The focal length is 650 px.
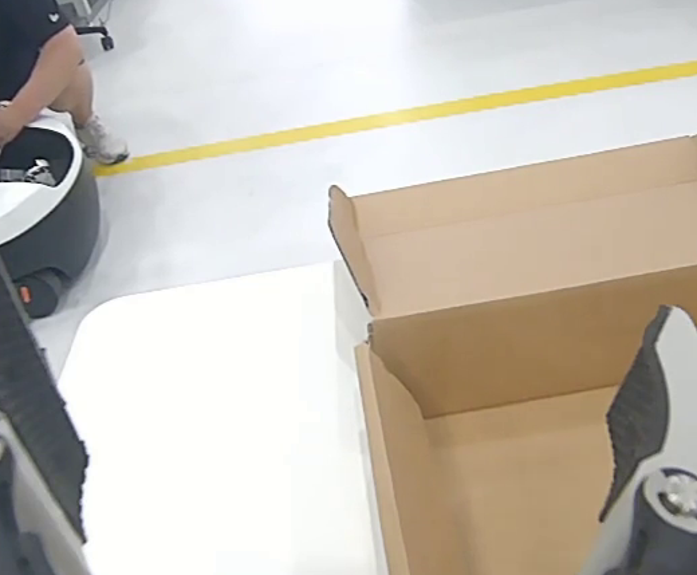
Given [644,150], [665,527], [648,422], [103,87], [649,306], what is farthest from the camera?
[103,87]

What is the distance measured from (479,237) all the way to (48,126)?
1517 mm

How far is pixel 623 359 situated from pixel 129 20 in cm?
335.1

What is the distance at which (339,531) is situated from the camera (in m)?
0.333

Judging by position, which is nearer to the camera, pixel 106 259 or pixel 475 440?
pixel 475 440

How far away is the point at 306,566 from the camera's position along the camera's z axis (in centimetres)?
32.1

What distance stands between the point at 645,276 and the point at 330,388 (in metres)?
0.191

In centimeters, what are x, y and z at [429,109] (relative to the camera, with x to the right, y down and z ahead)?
(26.1, -57.2, 207.2)

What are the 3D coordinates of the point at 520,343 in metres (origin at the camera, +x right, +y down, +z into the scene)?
(0.092, 0.030, 0.349)

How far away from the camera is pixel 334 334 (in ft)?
1.443

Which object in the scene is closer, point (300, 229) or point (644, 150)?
point (644, 150)

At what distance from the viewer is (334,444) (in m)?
0.375

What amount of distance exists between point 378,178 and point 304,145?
0.322m

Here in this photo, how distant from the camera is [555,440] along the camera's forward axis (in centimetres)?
34.1

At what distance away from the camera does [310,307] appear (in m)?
0.461

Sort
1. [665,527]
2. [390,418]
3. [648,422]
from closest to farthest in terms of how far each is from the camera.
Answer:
1. [665,527]
2. [648,422]
3. [390,418]

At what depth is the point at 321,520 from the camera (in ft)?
1.112

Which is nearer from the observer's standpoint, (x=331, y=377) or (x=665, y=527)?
(x=665, y=527)

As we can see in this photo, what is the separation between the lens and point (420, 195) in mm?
569

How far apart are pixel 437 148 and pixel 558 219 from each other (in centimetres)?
147.4

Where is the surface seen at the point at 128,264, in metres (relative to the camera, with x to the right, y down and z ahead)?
(-0.587, -0.060, 1.688)

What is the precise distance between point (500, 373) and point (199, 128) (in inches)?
79.96

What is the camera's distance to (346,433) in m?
0.380
